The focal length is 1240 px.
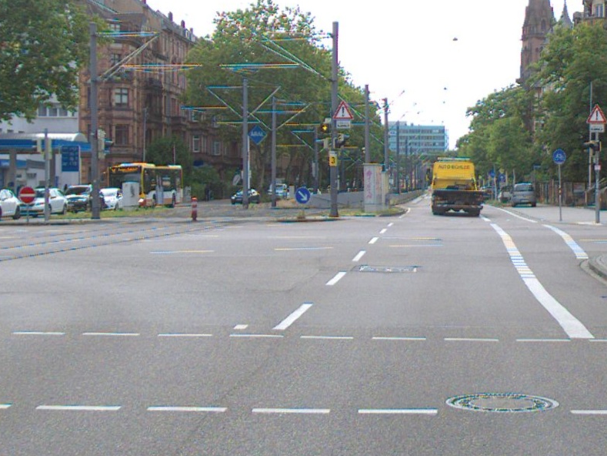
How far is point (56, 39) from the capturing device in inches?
3091

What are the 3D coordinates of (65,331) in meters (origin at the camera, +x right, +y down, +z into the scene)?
(-2.32, 0.96, 12.70)

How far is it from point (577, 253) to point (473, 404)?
63.1 feet

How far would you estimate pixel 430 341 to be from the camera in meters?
11.9

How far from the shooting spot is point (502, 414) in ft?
25.8

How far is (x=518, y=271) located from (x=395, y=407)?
1431 cm

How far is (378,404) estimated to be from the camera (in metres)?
8.39

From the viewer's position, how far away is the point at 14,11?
75.5m

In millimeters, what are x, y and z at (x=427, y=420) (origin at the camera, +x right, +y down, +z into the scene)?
(770, 1139, 7767)

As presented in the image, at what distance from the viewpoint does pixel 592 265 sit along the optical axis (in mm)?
23438

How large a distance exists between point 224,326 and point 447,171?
53606mm

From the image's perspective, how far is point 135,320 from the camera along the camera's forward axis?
1372 cm

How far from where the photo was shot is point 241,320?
13.8m

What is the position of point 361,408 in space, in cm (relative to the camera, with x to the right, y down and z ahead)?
(38, 113, 822)

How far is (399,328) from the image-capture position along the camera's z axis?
1299cm
